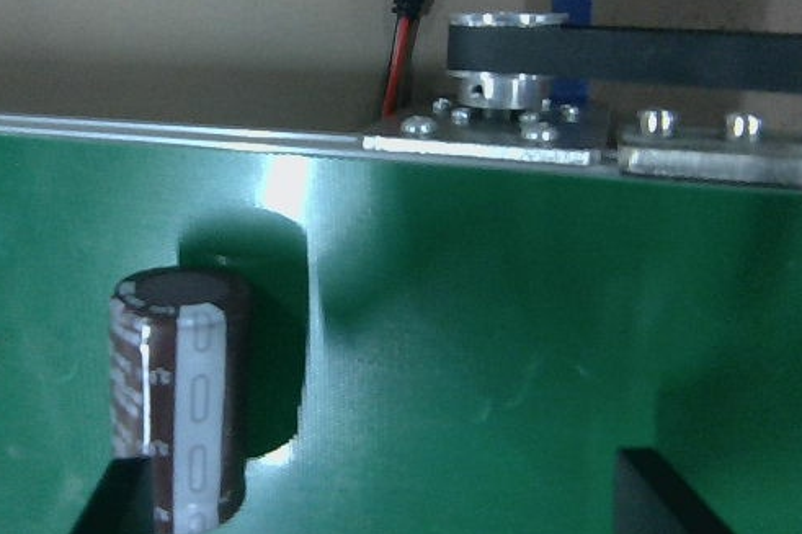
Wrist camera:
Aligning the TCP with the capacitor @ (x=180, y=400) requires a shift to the left.
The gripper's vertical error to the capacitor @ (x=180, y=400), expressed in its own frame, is 14 millimeters up.
